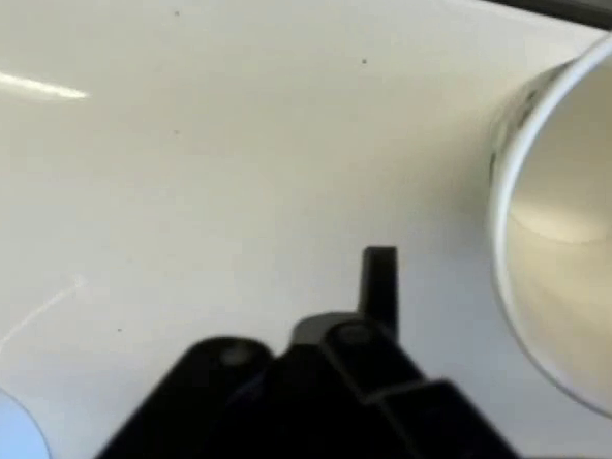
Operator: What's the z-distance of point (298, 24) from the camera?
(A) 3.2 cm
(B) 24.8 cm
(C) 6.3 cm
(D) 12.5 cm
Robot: B
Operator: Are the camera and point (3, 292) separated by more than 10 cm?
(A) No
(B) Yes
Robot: B
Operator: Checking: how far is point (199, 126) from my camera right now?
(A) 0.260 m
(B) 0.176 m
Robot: A
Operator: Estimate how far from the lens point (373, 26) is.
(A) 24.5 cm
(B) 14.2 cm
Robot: A
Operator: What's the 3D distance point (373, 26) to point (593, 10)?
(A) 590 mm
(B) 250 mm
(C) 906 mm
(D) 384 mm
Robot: C
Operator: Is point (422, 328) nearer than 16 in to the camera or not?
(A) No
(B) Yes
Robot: B
